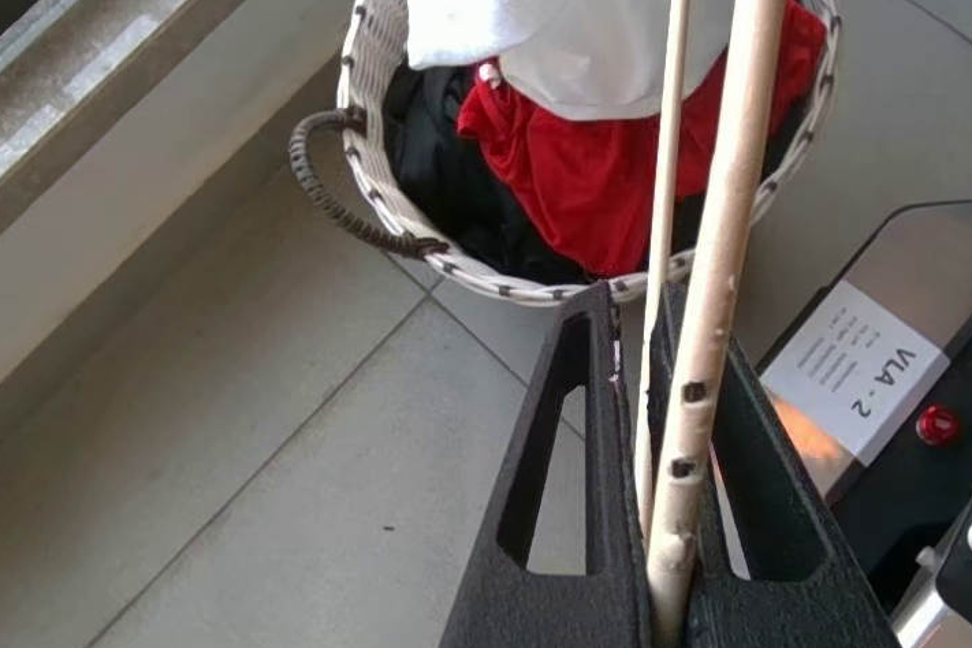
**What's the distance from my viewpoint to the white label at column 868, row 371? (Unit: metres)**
0.68 m

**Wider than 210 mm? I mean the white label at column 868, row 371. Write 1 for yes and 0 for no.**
0

